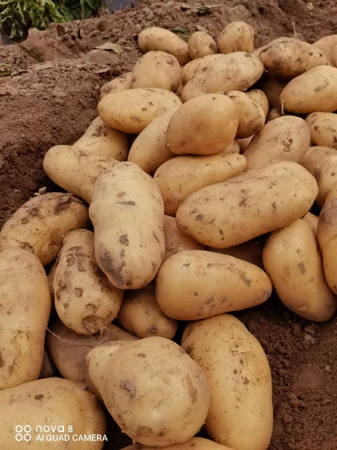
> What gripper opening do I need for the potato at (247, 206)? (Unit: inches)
2.3 inches
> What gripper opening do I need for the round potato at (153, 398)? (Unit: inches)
2.9 inches
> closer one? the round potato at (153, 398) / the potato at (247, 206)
the round potato
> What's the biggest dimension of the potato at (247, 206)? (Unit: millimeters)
133 millimeters
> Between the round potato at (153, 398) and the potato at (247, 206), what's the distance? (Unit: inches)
8.0 inches
